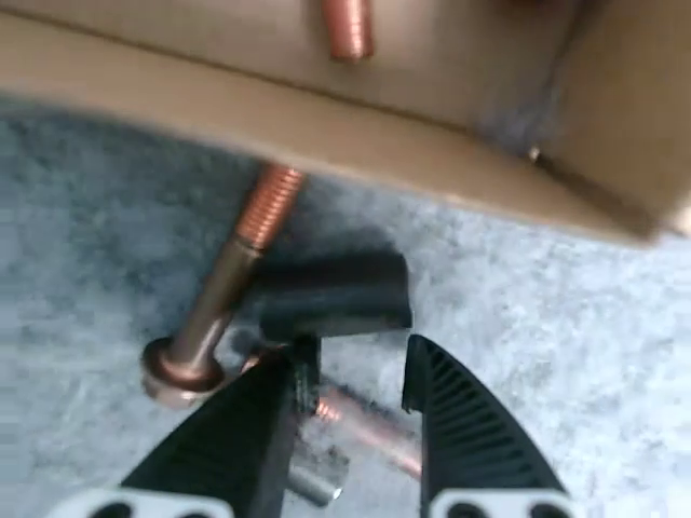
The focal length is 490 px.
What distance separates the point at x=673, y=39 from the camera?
6.3 cm or so.
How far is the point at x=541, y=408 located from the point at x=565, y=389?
It comes to 0.9 cm.
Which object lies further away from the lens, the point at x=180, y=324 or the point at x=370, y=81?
I'd go with the point at x=180, y=324.
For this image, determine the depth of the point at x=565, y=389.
About 13.2 cm from the camera.
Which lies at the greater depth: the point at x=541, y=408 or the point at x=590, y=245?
The point at x=541, y=408 is farther.
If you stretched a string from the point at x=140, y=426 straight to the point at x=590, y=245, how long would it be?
Close to 12.9 cm.
